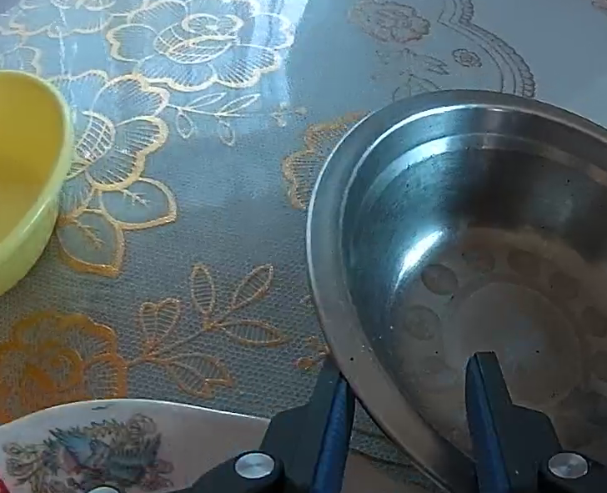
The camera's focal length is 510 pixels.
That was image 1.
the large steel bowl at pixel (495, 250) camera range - 19.3 centimeters.
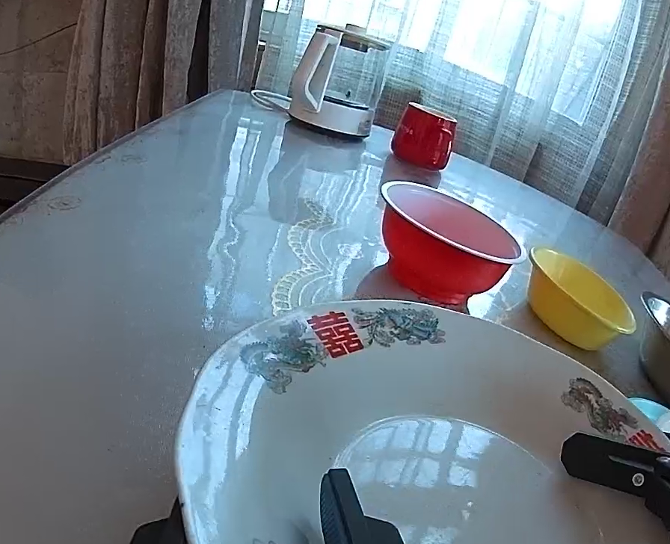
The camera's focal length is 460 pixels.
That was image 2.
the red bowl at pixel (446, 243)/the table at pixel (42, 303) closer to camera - The table.
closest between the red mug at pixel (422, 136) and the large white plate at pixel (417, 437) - The large white plate.
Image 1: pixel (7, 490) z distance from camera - 10.8 centimeters.
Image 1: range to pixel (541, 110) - 17.8 centimeters.
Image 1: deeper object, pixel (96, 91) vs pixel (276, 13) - Pixel (276, 13).
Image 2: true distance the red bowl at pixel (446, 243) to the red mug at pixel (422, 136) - 41.4 centimeters.
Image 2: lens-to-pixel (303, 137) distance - 62.8 centimeters.
